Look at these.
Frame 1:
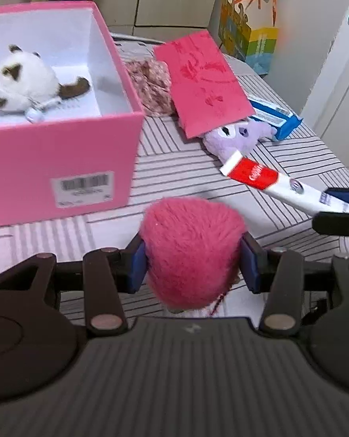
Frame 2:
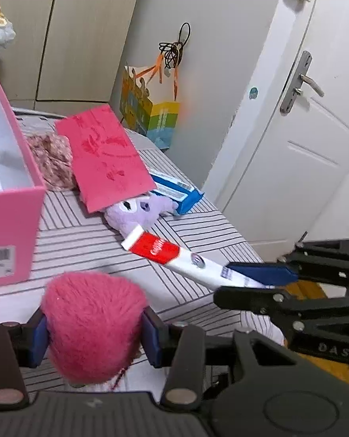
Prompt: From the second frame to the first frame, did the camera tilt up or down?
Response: down

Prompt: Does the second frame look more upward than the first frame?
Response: yes

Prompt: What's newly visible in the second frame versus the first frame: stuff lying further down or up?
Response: up

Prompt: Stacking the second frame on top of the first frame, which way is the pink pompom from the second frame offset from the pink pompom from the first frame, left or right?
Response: left

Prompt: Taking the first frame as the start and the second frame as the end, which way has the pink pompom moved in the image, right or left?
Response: left

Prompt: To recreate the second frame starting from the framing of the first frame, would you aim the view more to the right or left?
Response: right

